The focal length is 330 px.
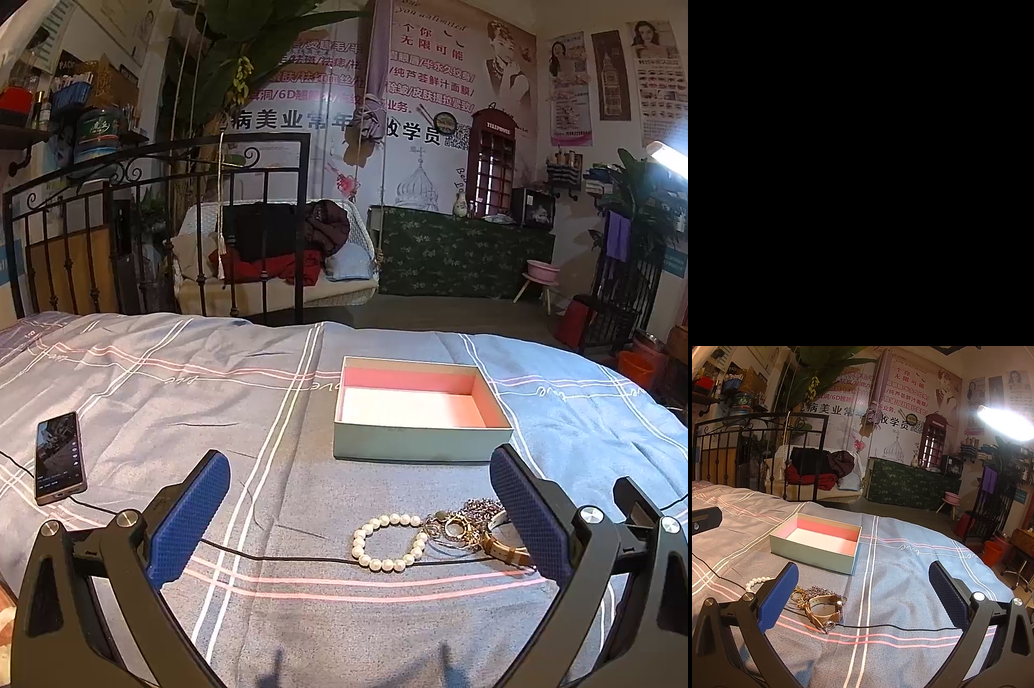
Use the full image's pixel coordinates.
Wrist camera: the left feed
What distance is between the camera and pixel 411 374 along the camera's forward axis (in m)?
0.460

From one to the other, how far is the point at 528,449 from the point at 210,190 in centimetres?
249.0

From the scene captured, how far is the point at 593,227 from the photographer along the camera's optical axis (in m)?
2.237

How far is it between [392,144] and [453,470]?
299.2cm

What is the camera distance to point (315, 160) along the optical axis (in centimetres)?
249.0

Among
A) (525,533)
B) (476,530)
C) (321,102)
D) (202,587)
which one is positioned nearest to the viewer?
(525,533)

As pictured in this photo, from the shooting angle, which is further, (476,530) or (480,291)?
(480,291)

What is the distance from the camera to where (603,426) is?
387 mm

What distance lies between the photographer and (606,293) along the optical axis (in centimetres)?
167.8

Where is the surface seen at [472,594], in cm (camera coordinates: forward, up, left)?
(17.7, -19.0, -9.5)

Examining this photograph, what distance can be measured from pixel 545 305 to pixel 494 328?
3.392ft

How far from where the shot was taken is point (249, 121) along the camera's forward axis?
2.211 meters

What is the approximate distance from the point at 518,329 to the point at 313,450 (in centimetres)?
227.6

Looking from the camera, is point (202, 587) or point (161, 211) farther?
point (161, 211)

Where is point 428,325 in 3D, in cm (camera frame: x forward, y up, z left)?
(214.0, 12.2, -56.7)

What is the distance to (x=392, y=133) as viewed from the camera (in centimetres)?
250.4

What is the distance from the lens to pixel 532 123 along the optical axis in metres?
2.584
